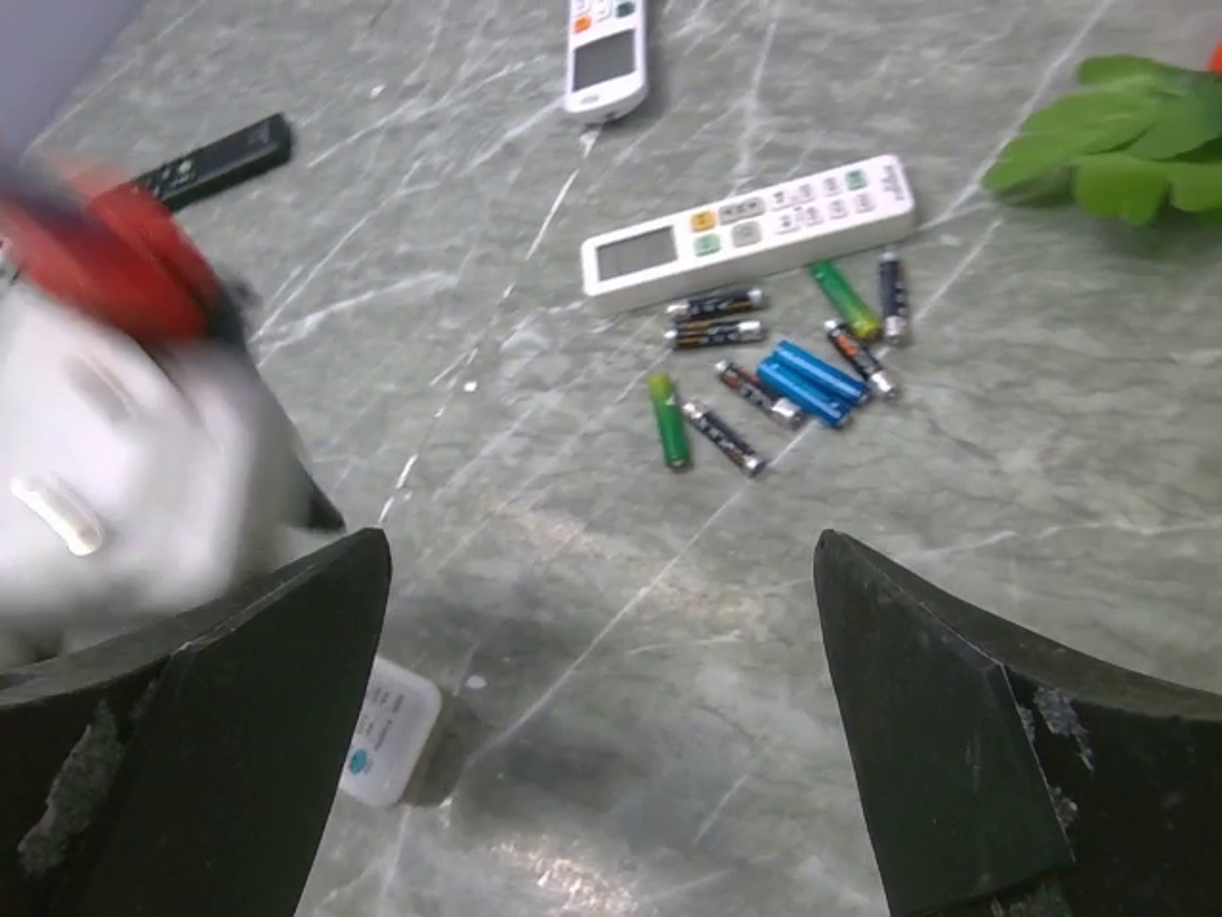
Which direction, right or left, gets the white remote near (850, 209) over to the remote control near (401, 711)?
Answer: Left.
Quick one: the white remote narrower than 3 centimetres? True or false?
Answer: False.
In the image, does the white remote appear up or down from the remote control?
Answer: Up.
